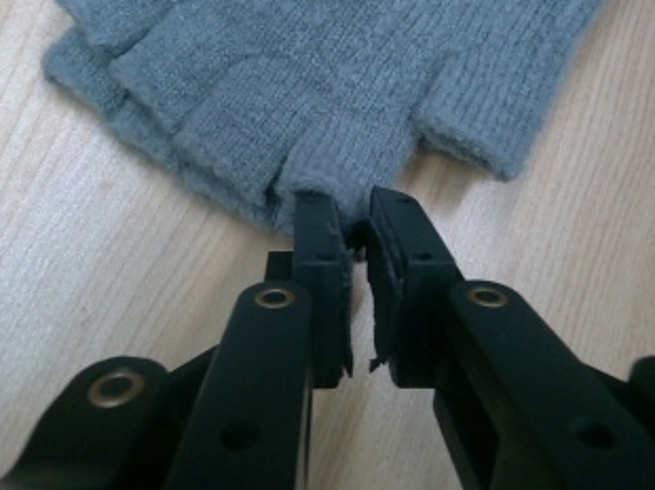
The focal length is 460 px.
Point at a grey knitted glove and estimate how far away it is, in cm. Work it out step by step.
Position in the image: (282, 89)
Opposite edges: (96, 106), (546, 106)
Size in the image = 546 - 96 = 450 px
Physical size ≈ 10.4 cm
Depth = focal length * physical size / size in the image = 460 * 10.4 / 450 = 10.6 cm
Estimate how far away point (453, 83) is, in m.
0.108
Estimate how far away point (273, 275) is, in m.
0.089
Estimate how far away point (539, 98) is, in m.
0.108
